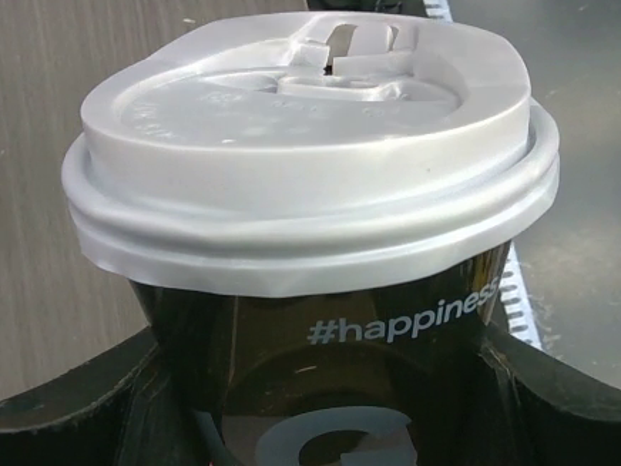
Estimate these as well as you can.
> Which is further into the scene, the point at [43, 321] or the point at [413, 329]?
the point at [43, 321]
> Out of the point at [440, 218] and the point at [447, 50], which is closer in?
the point at [440, 218]
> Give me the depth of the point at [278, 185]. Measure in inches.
approx. 2.7 inches
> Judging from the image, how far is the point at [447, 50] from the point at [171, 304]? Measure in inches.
approx. 2.8 inches
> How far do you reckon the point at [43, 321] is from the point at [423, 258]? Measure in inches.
approx. 13.7 inches
